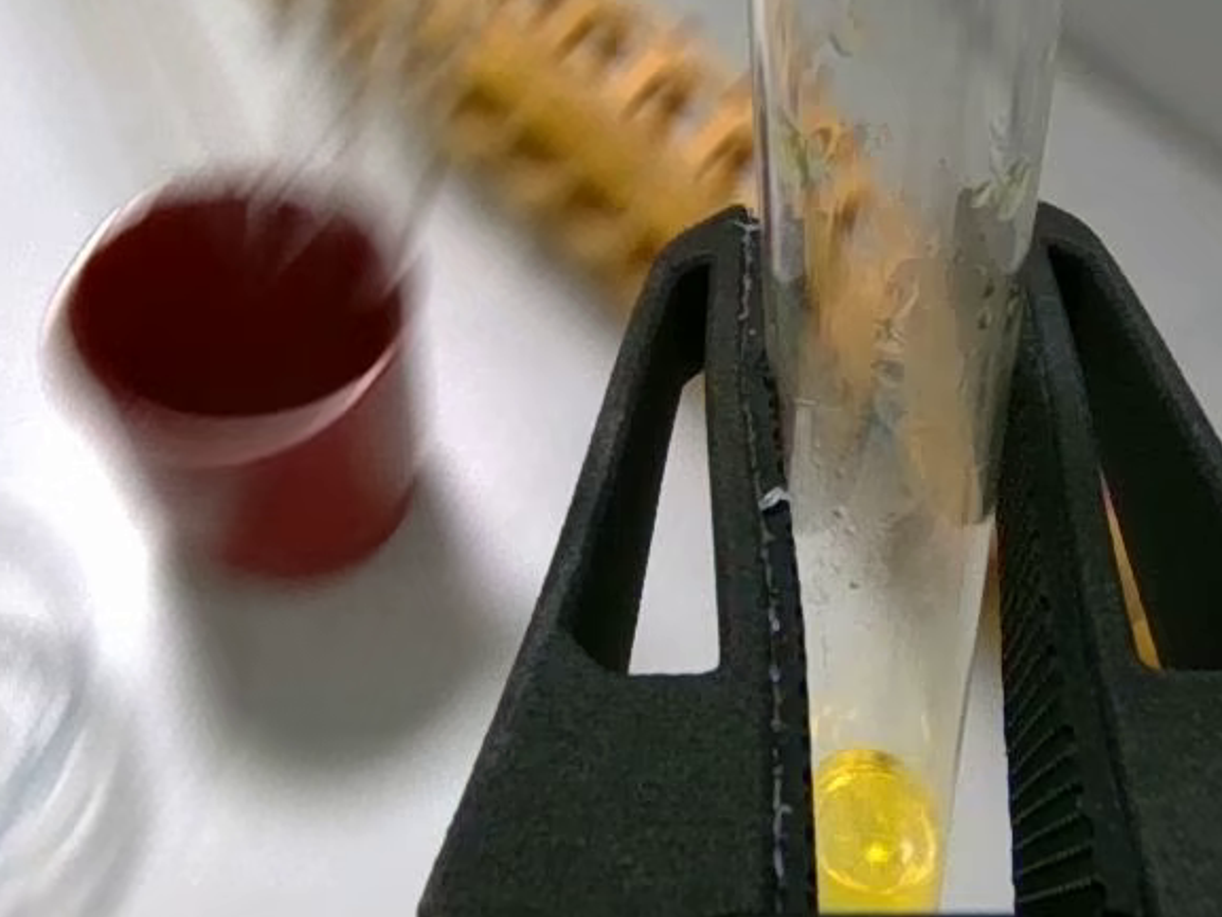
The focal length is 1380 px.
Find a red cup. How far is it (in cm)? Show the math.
Pixel: (229, 310)
Edge pixels: (162, 189), (371, 552)
Apparent size = √((371 - 162)² + (552 - 189)²) = 419 px
Actual size ≈ 10.9 cm
Distance from the camera = focal length · actual size / apparent size = 1380 · 10.9 / 419 = 35.9 cm
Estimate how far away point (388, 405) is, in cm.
33.0
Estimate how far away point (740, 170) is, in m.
0.383
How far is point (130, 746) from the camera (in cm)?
34.6
